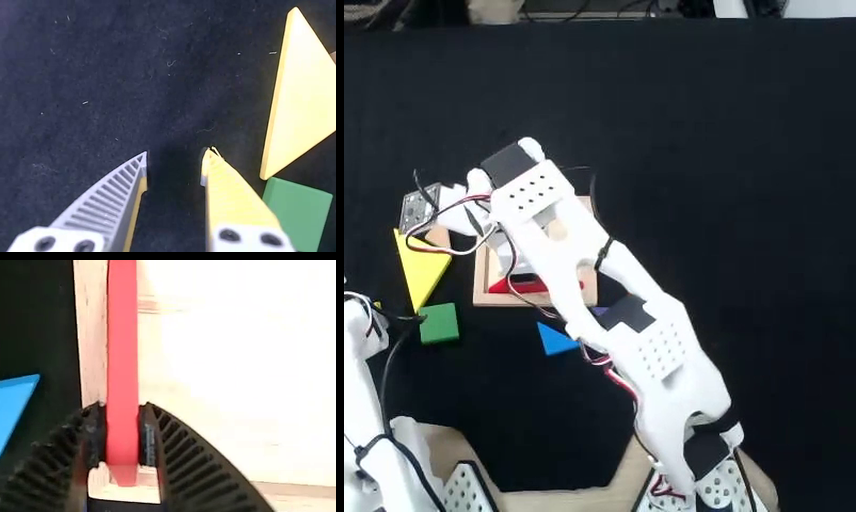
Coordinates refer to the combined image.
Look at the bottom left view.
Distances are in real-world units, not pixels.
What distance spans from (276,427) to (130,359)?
7.9cm

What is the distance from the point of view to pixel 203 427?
6.92 inches

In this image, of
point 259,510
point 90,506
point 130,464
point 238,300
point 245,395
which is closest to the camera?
point 259,510

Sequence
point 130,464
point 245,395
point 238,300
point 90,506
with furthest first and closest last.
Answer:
point 90,506
point 245,395
point 238,300
point 130,464

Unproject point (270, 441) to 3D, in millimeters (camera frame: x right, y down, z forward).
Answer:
(43, 24, 181)

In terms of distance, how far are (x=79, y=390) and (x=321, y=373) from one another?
9.4 centimetres

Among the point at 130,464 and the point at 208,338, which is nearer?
the point at 130,464

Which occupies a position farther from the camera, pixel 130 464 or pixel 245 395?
pixel 245 395

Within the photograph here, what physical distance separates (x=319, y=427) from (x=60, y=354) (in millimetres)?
109

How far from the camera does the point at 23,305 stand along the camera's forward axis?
5.76 inches

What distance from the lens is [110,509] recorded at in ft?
0.666

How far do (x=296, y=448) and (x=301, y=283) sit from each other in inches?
2.87

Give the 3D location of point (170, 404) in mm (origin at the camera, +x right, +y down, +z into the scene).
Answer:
(1, 8, 169)

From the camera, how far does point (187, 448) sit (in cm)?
11.5

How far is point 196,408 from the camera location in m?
0.171

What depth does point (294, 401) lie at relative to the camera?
17.0 centimetres

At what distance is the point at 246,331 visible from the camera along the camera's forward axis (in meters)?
0.153

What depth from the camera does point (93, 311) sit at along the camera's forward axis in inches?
5.66

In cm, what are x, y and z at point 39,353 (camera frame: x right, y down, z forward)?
(-4.9, -1.2, 15.7)

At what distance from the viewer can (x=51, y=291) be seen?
0.472 ft

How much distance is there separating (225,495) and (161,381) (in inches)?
2.89

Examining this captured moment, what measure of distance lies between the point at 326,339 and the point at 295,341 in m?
0.011

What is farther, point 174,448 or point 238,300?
point 238,300
